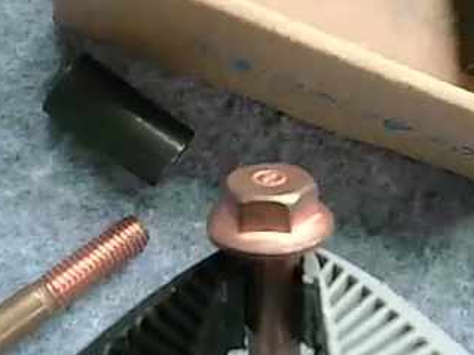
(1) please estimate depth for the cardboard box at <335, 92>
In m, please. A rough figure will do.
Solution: 0.17 m
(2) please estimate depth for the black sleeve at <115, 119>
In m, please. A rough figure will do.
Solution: 0.16 m
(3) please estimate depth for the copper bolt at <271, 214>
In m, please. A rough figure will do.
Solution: 0.11 m
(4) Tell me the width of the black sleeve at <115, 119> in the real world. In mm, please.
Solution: 18 mm
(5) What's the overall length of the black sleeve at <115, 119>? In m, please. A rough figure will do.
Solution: 0.03 m
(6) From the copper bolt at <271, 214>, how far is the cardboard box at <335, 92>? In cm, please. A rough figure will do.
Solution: 7 cm
